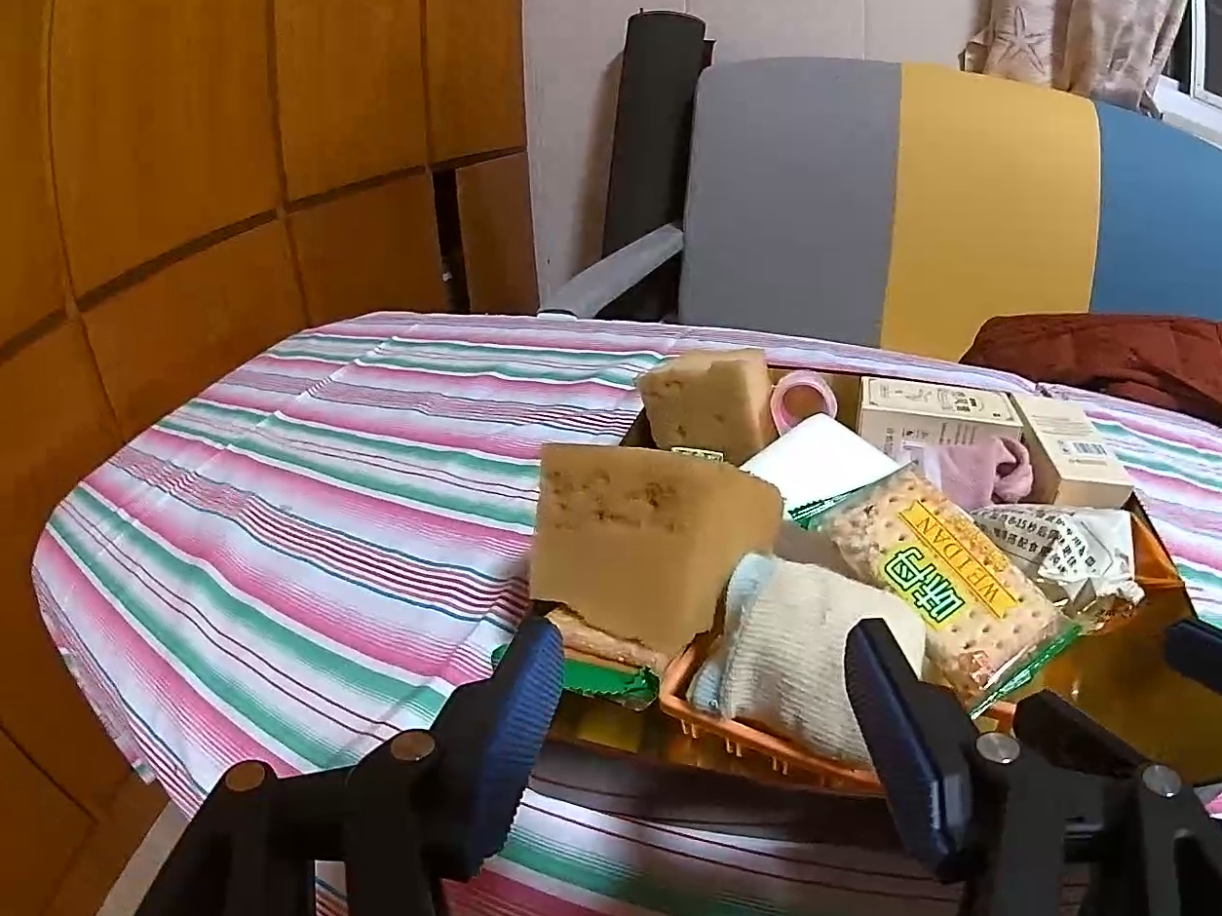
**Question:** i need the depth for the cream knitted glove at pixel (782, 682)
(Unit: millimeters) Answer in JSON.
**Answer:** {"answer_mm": 174}

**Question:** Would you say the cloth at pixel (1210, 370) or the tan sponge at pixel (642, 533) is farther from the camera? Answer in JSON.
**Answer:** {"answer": "cloth"}

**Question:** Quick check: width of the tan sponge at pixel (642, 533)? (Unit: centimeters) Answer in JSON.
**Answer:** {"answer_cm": 7.1}

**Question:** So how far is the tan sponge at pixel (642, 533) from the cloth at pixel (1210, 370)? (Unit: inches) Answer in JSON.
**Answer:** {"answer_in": 25.0}

